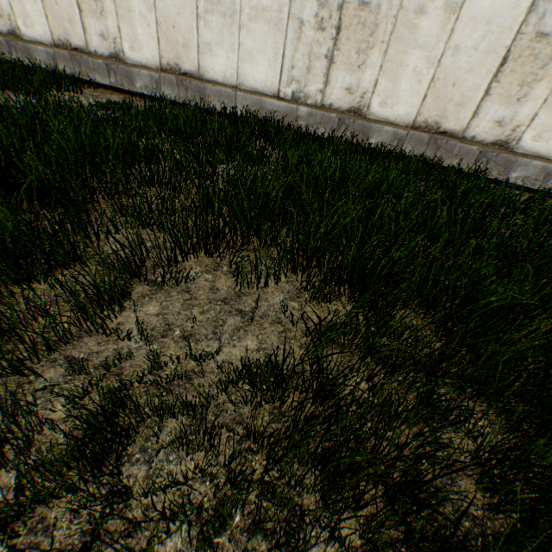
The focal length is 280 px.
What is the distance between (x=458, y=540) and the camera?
4.50 ft

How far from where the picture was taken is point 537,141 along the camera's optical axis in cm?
666

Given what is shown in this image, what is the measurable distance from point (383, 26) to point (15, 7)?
10.7 m

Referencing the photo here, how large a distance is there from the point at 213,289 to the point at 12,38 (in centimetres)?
1246

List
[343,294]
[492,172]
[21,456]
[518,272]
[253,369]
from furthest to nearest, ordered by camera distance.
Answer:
[492,172] → [518,272] → [343,294] → [253,369] → [21,456]

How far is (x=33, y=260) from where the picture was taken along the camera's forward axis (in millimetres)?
2695

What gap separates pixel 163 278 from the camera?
2.72 m

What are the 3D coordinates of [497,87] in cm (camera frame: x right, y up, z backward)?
(505, 430, -630)

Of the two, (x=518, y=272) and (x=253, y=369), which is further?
(x=518, y=272)

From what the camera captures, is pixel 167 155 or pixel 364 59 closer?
pixel 167 155

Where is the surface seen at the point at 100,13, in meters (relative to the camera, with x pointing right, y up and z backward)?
(-4.90, 7.34, -7.71)

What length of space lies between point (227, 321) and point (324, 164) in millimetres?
3553

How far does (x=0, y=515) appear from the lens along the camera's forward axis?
4.45 ft

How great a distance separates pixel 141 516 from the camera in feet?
5.04

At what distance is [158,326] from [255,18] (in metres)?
8.08

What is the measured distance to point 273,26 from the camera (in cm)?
680

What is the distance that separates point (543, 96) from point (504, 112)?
694 millimetres

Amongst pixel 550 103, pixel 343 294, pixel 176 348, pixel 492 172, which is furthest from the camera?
pixel 492 172

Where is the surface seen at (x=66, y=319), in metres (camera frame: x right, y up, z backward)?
(-1.82, -0.38, -2.40)

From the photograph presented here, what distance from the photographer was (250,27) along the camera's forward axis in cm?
694

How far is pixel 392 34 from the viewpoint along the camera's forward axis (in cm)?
628

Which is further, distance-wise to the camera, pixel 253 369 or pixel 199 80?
pixel 199 80

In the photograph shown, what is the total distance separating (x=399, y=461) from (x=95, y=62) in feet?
39.7
